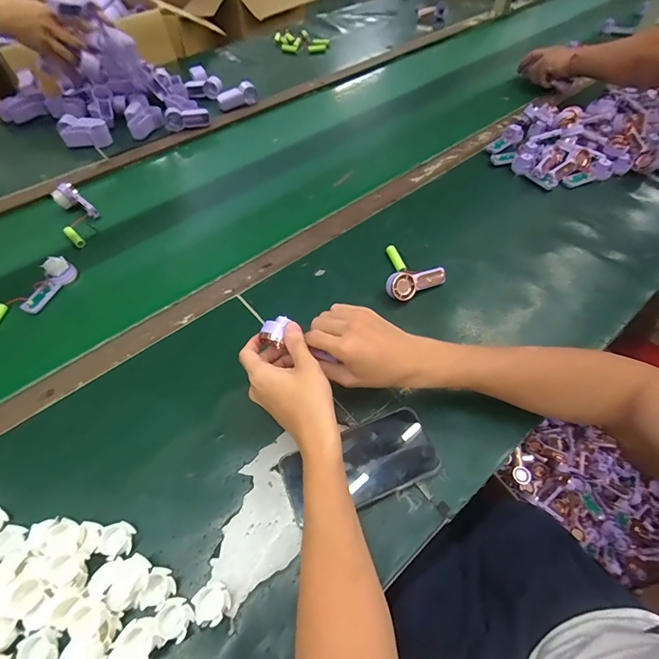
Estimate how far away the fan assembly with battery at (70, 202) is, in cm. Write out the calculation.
Endpoints: (63, 182), (82, 248)
Real size ≈ 11.9 cm
Size in pixels = sqrt((82 - 63)^2 + (248 - 182)^2) = 69 px
Focal length ≈ 380 px
Depth = focal length * real size / size in pixels = 380 * 11.9 / 69 = 65.5 cm
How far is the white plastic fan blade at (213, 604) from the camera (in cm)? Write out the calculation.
Endpoints: (210, 582), (210, 627)
Real size ≈ 4.1 cm
Size in pixels = 627 - 582 = 45 px
Depth = focal length * real size / size in pixels = 380 * 4.1 / 45 = 34.6 cm
